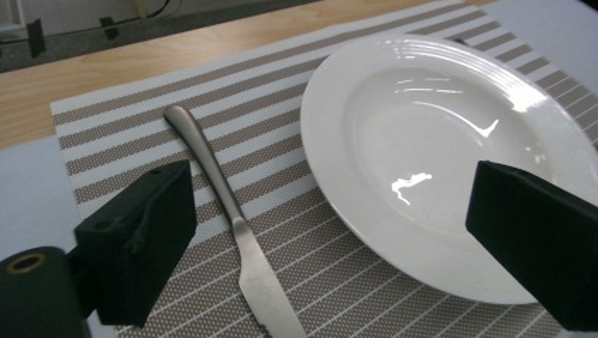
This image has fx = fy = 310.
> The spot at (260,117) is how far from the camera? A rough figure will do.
10 inches
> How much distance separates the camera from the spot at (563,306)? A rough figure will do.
3 inches
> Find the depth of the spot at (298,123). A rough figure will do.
10 inches
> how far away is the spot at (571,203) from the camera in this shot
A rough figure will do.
3 inches
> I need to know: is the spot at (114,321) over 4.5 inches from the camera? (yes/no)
No
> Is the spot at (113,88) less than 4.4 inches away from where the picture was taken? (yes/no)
No
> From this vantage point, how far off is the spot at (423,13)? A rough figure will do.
14 inches
